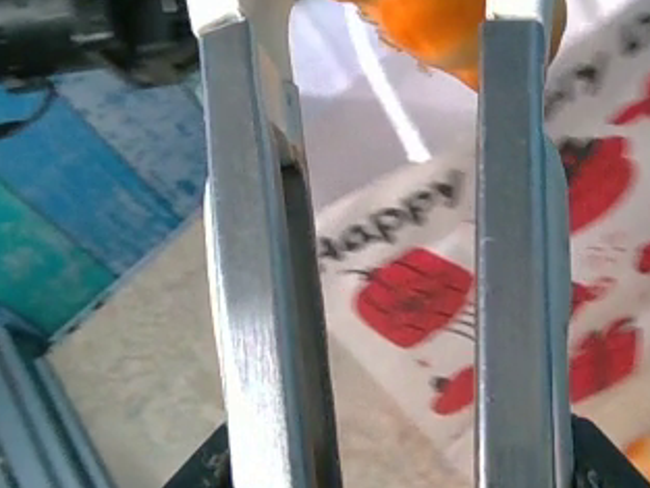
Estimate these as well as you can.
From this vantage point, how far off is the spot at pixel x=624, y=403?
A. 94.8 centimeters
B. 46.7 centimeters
B
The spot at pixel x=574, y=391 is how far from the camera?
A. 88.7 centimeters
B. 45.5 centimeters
B
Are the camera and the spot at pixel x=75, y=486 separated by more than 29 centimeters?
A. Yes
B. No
A
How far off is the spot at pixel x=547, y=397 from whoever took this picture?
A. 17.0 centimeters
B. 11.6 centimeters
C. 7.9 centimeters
C
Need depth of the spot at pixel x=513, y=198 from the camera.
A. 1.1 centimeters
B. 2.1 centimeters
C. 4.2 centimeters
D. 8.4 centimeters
D
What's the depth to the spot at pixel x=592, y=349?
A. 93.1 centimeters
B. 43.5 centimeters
B
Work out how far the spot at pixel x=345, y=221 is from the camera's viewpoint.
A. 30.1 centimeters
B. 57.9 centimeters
A
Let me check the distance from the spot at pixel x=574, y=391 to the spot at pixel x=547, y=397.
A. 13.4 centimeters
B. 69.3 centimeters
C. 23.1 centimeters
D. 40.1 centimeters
D
